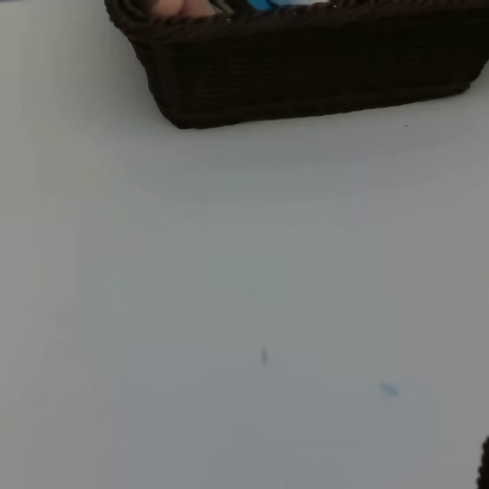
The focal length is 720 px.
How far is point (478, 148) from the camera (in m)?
0.477
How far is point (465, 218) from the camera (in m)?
0.442
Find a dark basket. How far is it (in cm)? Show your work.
Position in the image: (314, 66)
Edges: (141, 64), (484, 64)
Size in pixels = 484 - 141 = 343 px
True size ~ 21.8 cm
Depth = focal length * true size / size in pixels = 720 * 21.8 / 343 = 45.8 cm
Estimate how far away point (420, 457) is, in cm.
35.5
